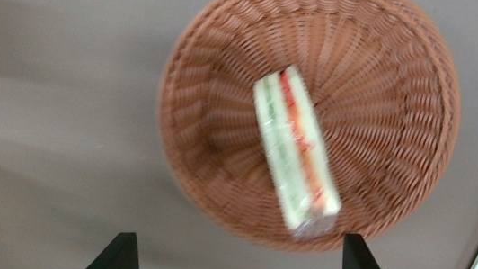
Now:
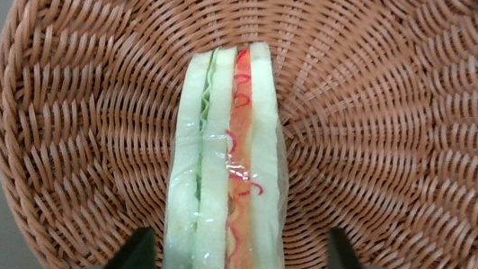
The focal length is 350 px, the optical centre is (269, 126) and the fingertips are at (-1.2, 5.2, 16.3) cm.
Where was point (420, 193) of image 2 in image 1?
[404, 125]
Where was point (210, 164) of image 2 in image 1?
[284, 140]
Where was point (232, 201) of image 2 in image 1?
[299, 155]
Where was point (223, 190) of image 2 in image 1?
[294, 151]
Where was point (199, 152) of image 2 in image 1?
[277, 136]
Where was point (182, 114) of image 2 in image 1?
[261, 118]
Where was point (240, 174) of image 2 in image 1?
[300, 141]
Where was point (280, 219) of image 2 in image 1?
[325, 157]
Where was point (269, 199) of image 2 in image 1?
[317, 149]
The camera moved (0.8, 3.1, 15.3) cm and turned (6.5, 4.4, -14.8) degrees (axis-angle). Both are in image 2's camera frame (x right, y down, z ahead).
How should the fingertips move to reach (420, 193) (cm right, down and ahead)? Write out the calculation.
In image 1: (404, 125)
Lens distortion: small
Without the rotation = (404, 125) rotated by (-6.5, -4.4, 14.8) degrees = (366, 195)
Disparity in x = 366 − 420 = -54 px
Pixels from centre = 366 − 269 = 97 px
Depth = (focal length × move right − pixels from centre × move ahead) ÷ disparity = (350 × 0.8 − 97 × 15.3) ÷ (-54) = (280 − 1484.1) ÷ (-54) = -1204.1 ÷ (-54) = 22.3 cm
Right of the camera = (x − centre x) × depth ÷ focal length = (420 − 269) × 22.3 ÷ 350 = 9.6 cm
Down from the camera = (y − centre y) × depth ÷ focal length = (193 − 126) × 22.3 ÷ 350 = 4.3 cm
From the fingertips = (right, down, depth) − fingertips = (9.6, 4.3, 22.3) − (-1.2, 5.2, 16.3) = (10.8, -0.9, 6.0) cm
Between the fingers? no
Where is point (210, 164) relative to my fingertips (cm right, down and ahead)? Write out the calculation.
In image 1: (284, 140)
Lens distortion: small
Without the rotation = (284, 140) rotated by (-6.5, -4.4, 14.8) degrees = (248, 180)
Disparity in x = 248 − 210 = 38 px
Pixels from centre = 248 − 269 = -21 px
Depth = (focal length × move right − pixels from centre × move ahead) ÷ disparity = (350 × 0.8 − (-21) × 15.3) ÷ 38 = (280 − (-321.3)) ÷ 38 = 601.3 ÷ 38 = 15.8 cm
Right of the camera = (x − centre x) × depth ÷ focal length = (210 − 269) × 15.8 ÷ 350 = -2.7 cm
Down from the camera = (y − centre y) × depth ÷ focal length = (164 − 126) × 15.8 ÷ 350 = 1.7 cm
From the fingertips = (right, down, depth) − fingertips = (-2.7, 1.7, 15.8) − (-1.2, 5.2, 16.3) = (-1.5, -3.5, -0.5) cm
Between the fingers? no
